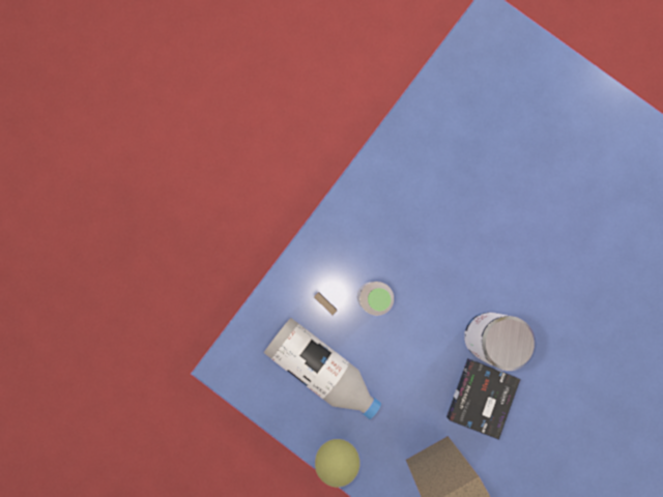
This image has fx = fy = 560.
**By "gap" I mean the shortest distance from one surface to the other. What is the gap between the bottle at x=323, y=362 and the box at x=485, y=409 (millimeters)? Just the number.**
106

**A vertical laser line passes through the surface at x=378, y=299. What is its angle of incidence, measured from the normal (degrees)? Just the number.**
0

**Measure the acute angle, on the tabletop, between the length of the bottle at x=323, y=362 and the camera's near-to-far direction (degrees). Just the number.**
52

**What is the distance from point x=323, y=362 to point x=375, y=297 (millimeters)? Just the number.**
140

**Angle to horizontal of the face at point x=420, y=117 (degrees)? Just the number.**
0

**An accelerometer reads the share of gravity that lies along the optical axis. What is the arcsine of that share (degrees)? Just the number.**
86

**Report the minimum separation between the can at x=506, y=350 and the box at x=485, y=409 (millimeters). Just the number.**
6

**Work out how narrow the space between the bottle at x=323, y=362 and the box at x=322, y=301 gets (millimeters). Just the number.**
42

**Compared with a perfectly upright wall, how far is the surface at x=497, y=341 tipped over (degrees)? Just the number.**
90

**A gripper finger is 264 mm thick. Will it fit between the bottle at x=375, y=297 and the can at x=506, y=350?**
No.

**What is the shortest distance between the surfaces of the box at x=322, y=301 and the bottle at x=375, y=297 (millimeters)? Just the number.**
34

